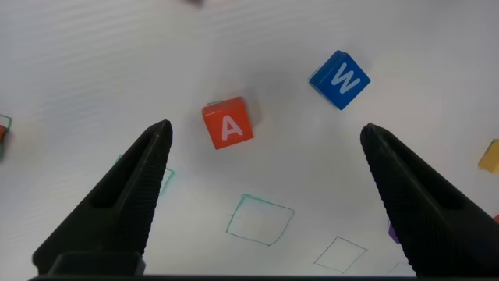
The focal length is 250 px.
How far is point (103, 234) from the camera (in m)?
0.068
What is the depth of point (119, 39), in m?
0.156
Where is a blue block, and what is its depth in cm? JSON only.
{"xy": [340, 79], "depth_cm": 17.5}
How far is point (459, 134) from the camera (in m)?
0.234
